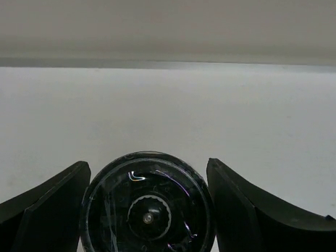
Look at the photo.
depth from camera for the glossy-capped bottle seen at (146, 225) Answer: 12.6 cm
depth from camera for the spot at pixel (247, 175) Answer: 40.0 cm
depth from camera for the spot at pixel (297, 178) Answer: 39.6 cm
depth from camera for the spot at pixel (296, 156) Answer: 41.1 cm
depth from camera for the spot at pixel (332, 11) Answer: 40.4 cm
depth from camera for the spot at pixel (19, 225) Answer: 7.2 cm
